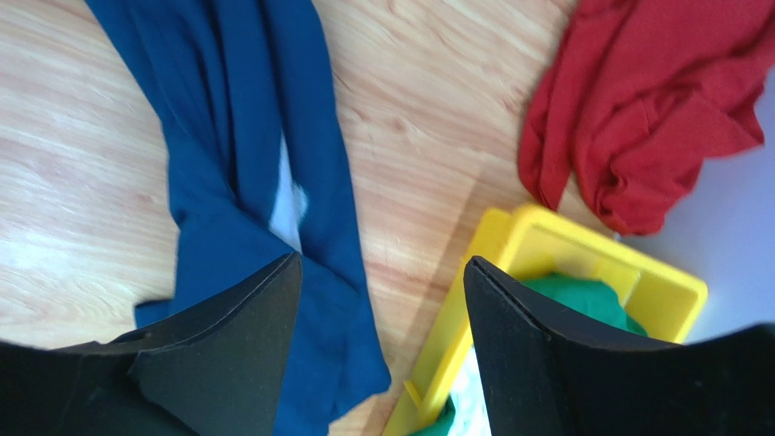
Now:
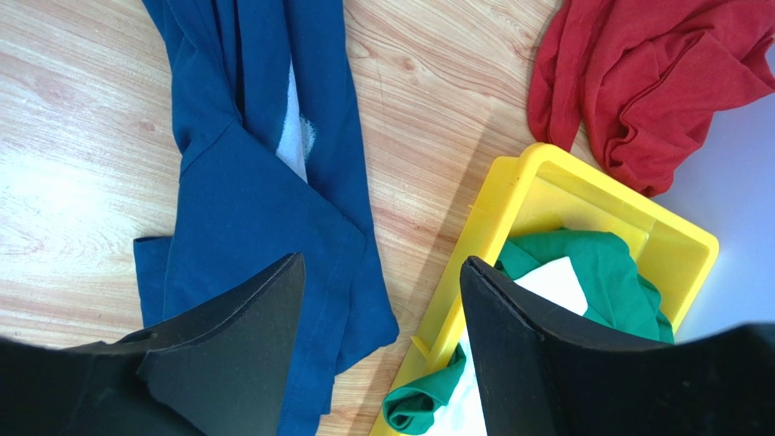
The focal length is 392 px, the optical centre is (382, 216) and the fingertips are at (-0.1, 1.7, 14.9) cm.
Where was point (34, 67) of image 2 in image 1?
[36, 150]
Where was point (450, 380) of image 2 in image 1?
[440, 435]
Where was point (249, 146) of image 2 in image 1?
[242, 223]
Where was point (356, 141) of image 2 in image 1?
[348, 204]
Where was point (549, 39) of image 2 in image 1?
[540, 95]
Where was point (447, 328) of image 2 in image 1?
[441, 373]
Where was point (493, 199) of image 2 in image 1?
[484, 251]
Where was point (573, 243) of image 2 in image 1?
[563, 291]
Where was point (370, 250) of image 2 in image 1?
[362, 305]
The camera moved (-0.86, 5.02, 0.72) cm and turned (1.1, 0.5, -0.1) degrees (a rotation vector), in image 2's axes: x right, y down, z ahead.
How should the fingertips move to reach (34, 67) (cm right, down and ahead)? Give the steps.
In image 1: (36, 150)
Lens distortion: small
Corrected for the turn = (36, 150) rotated by (-1.1, -0.5, 0.1) degrees = (31, 157)
Shift in y = 157 - 67 = 90 px
Pixels from centre = 157 - 216 = -59 px
Depth = (focal length · move down - pixels from centre · move ahead) / shift = (392 · 5.02 - (-59) · 0.72) / 90 = (1967.84 - (-42.48)) / 90 = 2010.32 / 90 = 22.3 cm
Right of the camera ≈ -20.0 cm
Down from the camera ≈ -8.6 cm
From the fingertips = (right, down, depth) - fingertips = (-20.0, -8.6, 22.3) - (-0.1, 1.7, 14.9) = (-19.9, -10.3, 7.4) cm
Between the fingers? no
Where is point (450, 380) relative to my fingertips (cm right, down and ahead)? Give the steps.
In image 1: (440, 435)
Lens distortion: small
Corrected for the turn = (440, 435) rotated by (-1.1, -0.5, 0.1) degrees = (437, 445)
Shift in y = 445 - 380 = 65 px
Pixels from centre = 445 - 216 = 229 px
Depth = (focal length · move down - pixels from centre · move ahead) / shift = (392 · 5.02 - 229 · 0.72) / 65 = (1967.84 - 164.88) / 65 = 1802.96 / 65 = 27.7 cm
Right of the camera = (x - centre x) · depth / focal length = (450 - 382) · 27.7 / 392 = 4.8 cm
Down from the camera = (y - centre y) · depth / focal length = (380 - 216) · 27.7 / 392 = 11.6 cm
From the fingertips = (right, down, depth) - fingertips = (4.8, 11.6, 27.7) - (-0.1, 1.7, 14.9) = (4.9, 9.9, 12.8) cm
Between the fingers? no
